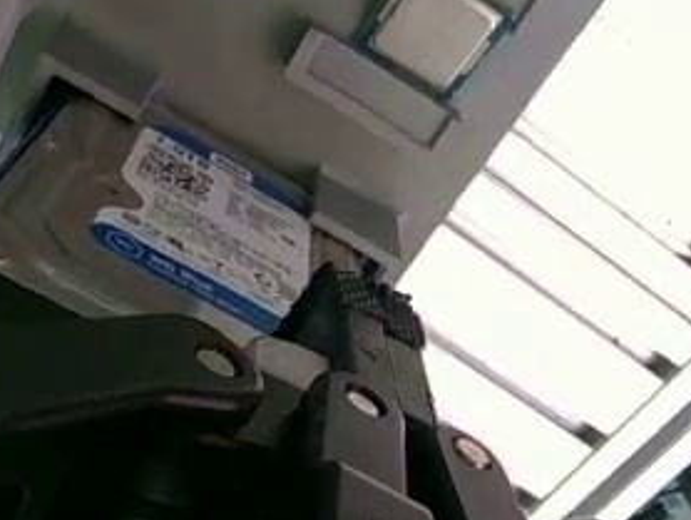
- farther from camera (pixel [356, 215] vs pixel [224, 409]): Pixel [356, 215]
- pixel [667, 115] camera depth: 0.348 m
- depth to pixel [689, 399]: 0.394 m
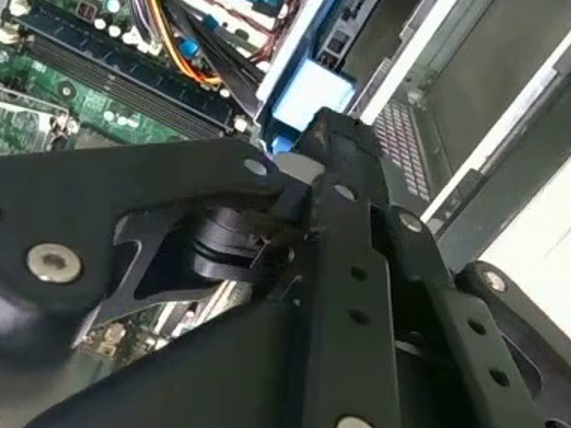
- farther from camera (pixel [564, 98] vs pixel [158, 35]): Pixel [158, 35]
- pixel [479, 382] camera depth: 0.082 m
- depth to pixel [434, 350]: 0.095 m
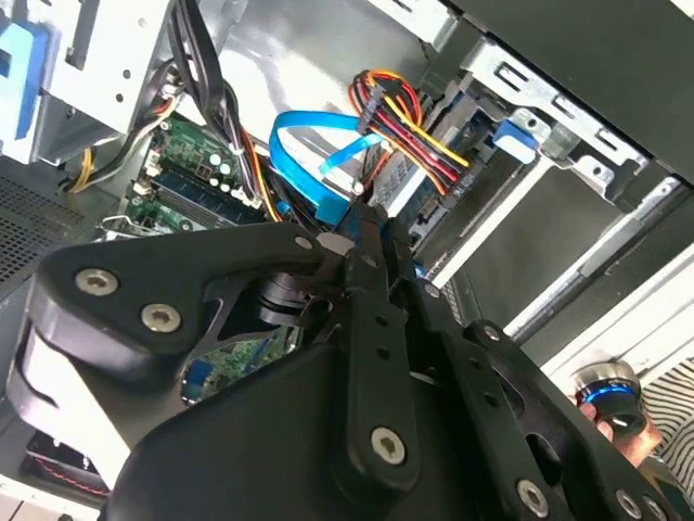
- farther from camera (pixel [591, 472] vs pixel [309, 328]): Pixel [309, 328]
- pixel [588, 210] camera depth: 0.223 m
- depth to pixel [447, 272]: 0.209 m
